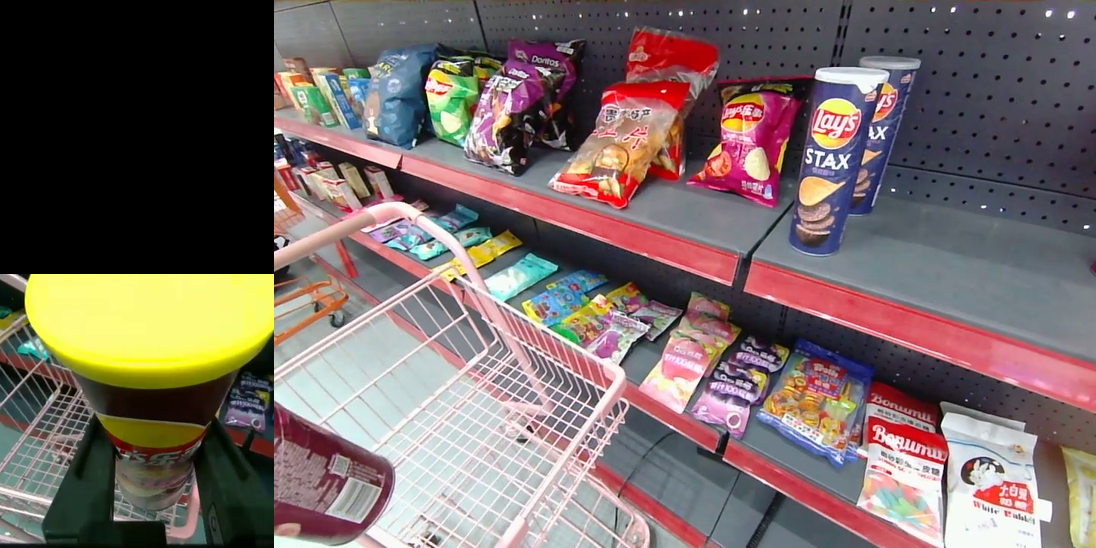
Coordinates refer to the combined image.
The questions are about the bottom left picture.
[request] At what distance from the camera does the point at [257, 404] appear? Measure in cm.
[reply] 71.9
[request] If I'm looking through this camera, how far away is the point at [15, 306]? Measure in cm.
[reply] 105.7
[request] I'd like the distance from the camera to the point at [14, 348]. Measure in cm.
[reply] 85.9
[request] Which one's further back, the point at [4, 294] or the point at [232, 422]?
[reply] point at [4, 294]
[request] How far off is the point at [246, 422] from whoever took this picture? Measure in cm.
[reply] 67.7
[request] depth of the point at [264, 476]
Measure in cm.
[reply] 101.9
